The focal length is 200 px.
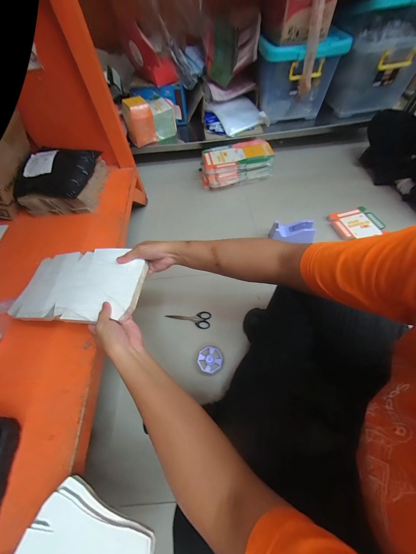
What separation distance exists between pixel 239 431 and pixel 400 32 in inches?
77.96

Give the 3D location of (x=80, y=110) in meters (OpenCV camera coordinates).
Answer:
(-0.425, -0.555, 0.678)

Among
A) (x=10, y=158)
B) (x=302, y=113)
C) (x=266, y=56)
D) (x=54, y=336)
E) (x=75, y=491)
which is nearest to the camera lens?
(x=75, y=491)

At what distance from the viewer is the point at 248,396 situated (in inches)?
21.06

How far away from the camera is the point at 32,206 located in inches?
27.12

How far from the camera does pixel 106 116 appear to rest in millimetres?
683

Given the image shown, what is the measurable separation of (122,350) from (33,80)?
2.881 feet

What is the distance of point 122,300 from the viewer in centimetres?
41.8

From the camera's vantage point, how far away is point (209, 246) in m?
0.436

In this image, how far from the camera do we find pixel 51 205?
683 millimetres

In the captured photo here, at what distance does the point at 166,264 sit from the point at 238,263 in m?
0.175

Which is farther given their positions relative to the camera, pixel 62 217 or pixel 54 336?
pixel 62 217

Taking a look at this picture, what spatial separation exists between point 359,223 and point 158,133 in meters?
1.060

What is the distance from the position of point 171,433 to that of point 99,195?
2.530ft

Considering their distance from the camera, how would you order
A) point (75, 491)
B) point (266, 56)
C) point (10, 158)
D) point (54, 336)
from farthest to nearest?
point (266, 56), point (10, 158), point (54, 336), point (75, 491)

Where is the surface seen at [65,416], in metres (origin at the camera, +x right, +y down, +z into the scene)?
(-0.278, 0.273, 0.395)

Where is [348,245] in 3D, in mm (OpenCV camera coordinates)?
(198, -44, 286)

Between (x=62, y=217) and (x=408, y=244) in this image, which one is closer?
(x=408, y=244)

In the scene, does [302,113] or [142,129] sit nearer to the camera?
[142,129]

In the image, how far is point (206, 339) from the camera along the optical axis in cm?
63.9

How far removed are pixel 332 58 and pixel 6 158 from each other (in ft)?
5.109

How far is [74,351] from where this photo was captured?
46.0cm

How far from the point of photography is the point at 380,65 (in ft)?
3.460
